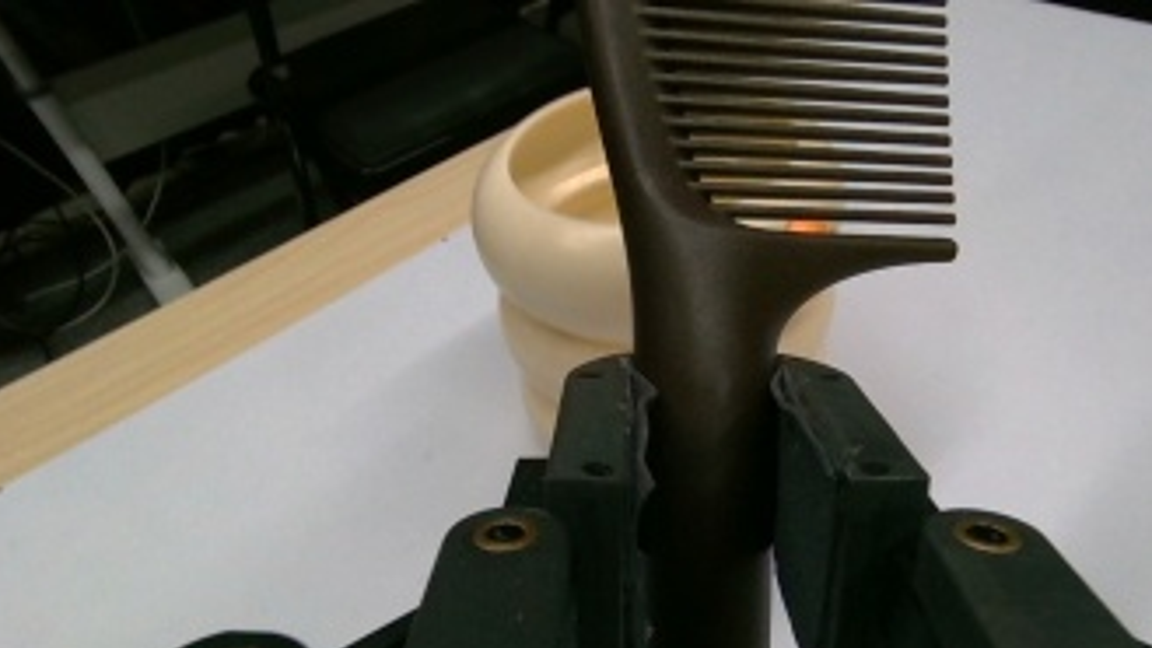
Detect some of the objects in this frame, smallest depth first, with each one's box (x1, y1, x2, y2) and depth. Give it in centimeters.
cream ceramic pot: [473, 91, 833, 434], 19.1 cm
black chair: [245, 0, 585, 224], 99.9 cm

